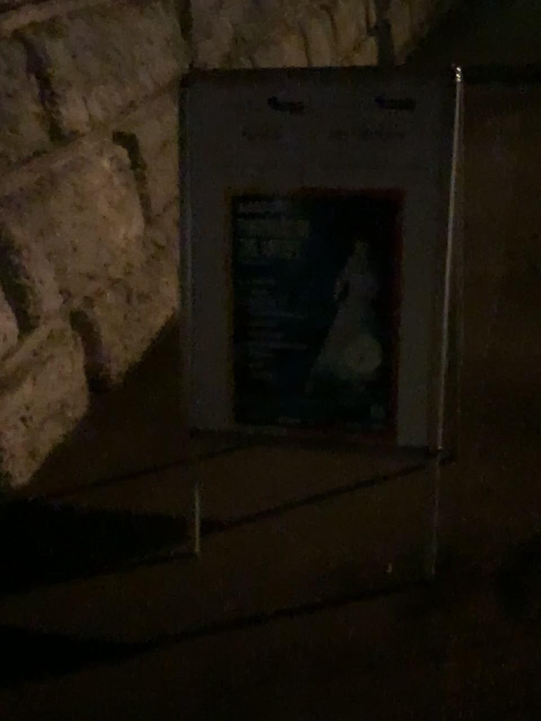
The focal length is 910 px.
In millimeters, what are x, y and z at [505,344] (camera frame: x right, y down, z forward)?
(887, -60, 3402)

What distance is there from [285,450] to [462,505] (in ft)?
1.73

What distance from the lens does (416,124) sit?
198 cm

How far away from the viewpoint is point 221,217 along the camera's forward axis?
7.05ft

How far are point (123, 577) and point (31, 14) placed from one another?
5.68 feet

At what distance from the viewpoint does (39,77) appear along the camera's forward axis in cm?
286

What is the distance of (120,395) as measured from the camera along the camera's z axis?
3.24 meters

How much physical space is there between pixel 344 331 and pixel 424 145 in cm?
46

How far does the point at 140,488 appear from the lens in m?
2.65

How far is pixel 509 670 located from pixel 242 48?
12.4 ft

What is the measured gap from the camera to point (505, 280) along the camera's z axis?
4.02 meters

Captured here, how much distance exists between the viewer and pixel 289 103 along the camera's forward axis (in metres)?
2.06

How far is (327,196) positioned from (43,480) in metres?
1.28

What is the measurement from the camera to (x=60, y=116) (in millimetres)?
2981

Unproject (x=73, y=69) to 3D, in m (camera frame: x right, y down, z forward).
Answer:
(-0.67, -0.98, 3.07)

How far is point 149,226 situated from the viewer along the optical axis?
369cm

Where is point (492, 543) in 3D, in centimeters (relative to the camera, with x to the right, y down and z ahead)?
(56, 47, 230)
